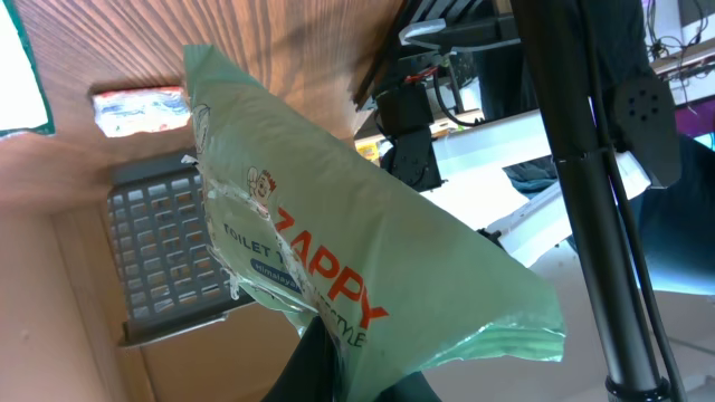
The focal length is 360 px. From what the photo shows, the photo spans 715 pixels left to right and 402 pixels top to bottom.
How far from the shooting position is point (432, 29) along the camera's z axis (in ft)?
1.131

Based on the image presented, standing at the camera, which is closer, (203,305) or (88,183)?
(203,305)

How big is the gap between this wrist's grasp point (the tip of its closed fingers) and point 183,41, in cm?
25.9

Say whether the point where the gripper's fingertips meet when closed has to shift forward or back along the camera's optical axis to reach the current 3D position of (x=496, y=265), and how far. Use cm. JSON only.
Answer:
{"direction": "back", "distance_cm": 1.9}

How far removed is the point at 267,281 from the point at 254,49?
0.875 feet

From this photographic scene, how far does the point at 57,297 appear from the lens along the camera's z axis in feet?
2.682

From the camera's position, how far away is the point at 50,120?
1.061 feet

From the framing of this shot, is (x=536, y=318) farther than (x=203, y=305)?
No

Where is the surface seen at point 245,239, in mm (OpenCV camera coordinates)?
(-31, 11, 103)

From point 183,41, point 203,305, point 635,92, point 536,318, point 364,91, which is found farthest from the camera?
point 203,305

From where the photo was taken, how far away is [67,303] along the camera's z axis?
0.841 m

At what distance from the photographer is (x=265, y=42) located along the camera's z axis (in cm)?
30.4

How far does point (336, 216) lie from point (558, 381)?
2.507 meters

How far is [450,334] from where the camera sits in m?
0.066

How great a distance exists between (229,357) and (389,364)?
108.7cm

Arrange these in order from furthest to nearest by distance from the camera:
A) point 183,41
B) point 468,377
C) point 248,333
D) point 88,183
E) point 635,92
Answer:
point 468,377 → point 248,333 → point 88,183 → point 635,92 → point 183,41

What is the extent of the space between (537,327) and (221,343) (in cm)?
108.3

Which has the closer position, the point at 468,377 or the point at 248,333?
the point at 248,333

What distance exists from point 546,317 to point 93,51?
0.302m

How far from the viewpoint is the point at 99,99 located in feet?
0.969

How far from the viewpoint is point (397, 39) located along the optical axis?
359 mm

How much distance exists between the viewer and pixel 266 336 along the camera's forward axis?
1029 millimetres

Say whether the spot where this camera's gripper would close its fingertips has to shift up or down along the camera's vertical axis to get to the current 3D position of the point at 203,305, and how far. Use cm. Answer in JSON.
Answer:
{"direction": "down", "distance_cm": 13.4}

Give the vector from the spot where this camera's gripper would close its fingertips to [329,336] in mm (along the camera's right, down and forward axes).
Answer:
(-5, -5, -16)

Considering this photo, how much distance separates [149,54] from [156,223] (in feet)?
1.256

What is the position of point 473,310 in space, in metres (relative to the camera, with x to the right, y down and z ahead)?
(0.022, 0.021, 0.068)

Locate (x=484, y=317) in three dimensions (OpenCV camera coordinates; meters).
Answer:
(0.025, 0.022, 0.068)
